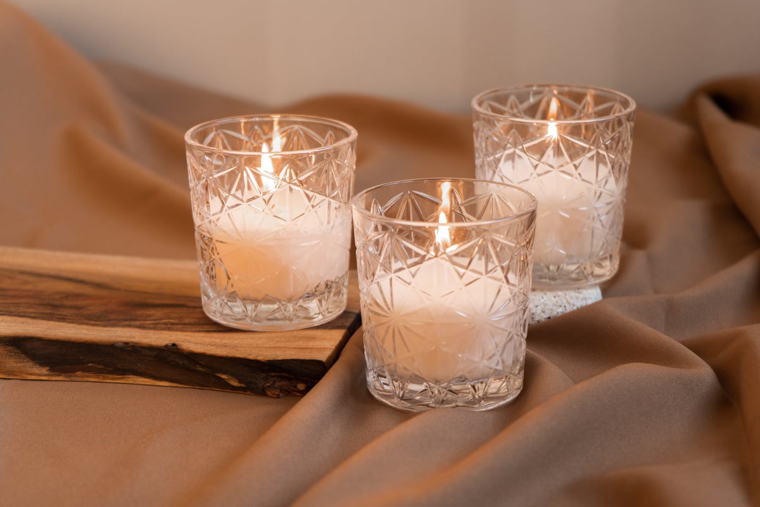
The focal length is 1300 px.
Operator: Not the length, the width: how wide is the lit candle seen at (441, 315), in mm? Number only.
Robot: 55
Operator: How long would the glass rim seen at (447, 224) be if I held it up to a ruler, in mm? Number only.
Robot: 73
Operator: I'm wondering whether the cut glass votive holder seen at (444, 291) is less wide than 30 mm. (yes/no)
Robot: No
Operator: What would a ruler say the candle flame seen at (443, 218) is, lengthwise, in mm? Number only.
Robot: 28
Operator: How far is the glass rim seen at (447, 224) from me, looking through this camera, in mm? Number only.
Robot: 497
